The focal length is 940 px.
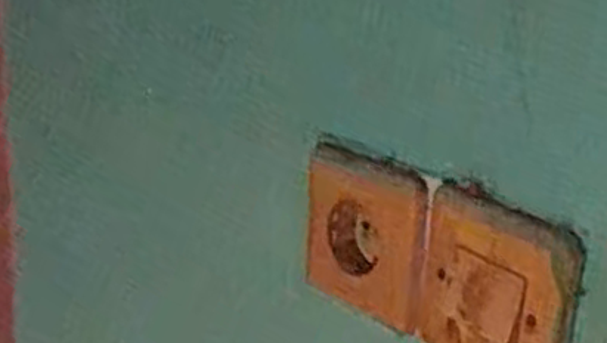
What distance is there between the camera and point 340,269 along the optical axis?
495 millimetres

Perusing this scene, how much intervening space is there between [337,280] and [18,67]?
0.739 ft

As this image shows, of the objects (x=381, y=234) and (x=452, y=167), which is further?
(x=381, y=234)

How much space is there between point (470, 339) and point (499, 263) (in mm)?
43

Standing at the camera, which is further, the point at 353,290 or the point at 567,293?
the point at 353,290

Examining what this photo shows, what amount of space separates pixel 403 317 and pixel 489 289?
67mm

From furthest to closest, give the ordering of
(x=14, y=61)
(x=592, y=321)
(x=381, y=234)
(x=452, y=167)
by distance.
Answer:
(x=381, y=234) > (x=452, y=167) > (x=592, y=321) > (x=14, y=61)

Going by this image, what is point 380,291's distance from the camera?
47.8cm

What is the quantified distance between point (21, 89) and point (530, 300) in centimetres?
22.0

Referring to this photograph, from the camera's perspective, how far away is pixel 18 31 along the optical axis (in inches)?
12.79

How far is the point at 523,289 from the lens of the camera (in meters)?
0.396

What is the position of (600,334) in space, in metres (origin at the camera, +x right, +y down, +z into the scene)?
(0.121, 0.067, 0.381)

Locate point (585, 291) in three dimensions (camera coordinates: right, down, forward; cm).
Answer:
(11.6, 4.9, 38.3)

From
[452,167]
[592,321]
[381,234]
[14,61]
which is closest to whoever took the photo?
[14,61]

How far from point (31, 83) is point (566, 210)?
0.215 meters

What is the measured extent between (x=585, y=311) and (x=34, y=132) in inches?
8.97

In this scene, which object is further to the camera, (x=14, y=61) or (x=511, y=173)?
(x=511, y=173)

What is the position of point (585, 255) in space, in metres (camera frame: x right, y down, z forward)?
(0.115, 0.034, 0.381)

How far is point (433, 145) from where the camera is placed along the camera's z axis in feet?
1.422

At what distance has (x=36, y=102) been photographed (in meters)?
0.345

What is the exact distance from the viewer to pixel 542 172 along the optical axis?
393 millimetres

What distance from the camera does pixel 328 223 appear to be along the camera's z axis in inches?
19.44

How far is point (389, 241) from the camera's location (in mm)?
468
